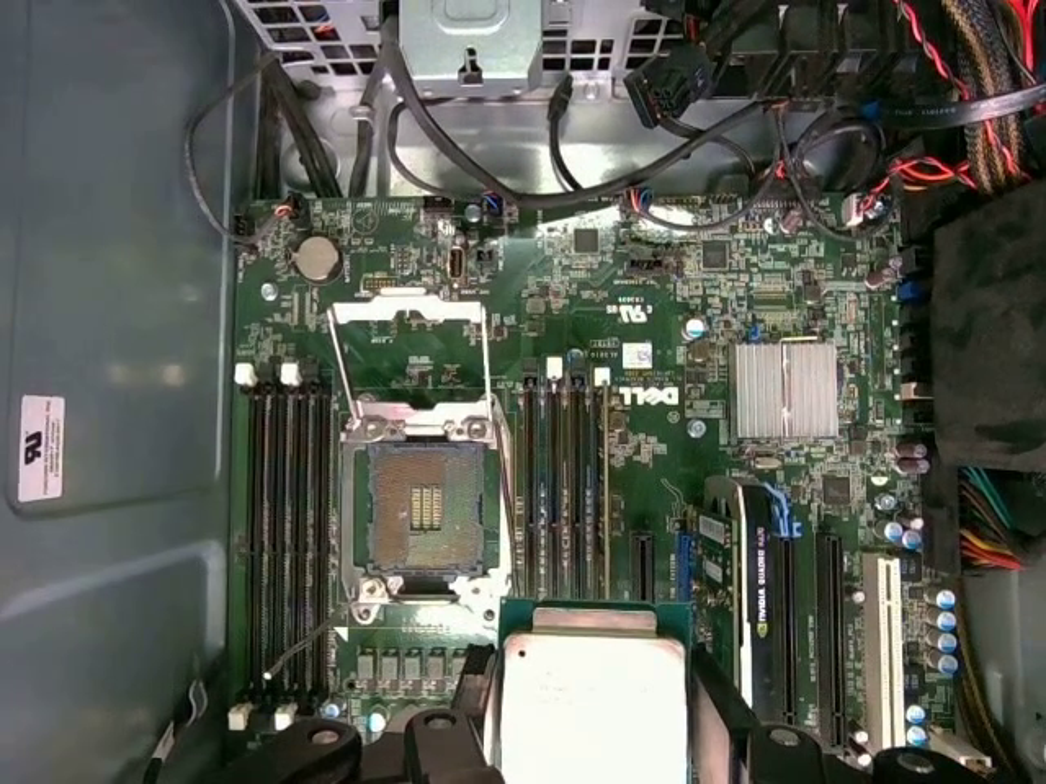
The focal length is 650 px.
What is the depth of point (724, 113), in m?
0.285
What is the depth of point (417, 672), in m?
0.282
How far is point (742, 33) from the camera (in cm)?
22.1
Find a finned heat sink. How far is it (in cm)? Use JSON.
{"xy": [788, 391], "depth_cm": 28.0}
